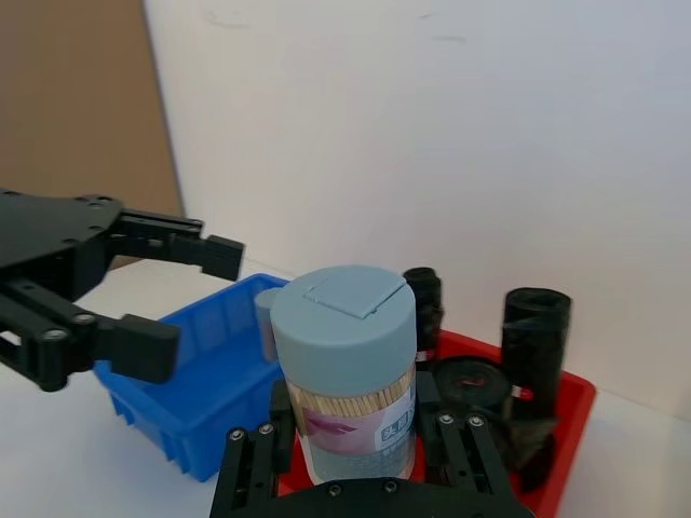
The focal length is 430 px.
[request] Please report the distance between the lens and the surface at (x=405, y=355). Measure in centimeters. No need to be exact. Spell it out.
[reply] thirteen centimetres
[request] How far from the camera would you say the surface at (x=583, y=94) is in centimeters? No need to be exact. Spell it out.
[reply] thirty-seven centimetres
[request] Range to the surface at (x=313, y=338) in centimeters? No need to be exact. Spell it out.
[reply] twelve centimetres
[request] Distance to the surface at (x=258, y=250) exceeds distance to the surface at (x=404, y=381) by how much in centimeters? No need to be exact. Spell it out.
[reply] sixty-four centimetres
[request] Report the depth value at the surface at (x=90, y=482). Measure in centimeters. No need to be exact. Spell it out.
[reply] thirty-seven centimetres
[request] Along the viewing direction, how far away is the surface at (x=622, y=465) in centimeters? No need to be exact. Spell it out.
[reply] thirty-seven centimetres
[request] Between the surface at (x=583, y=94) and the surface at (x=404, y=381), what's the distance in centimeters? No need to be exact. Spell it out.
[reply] thirty-six centimetres
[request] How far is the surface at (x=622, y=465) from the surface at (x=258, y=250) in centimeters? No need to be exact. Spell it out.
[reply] sixty centimetres
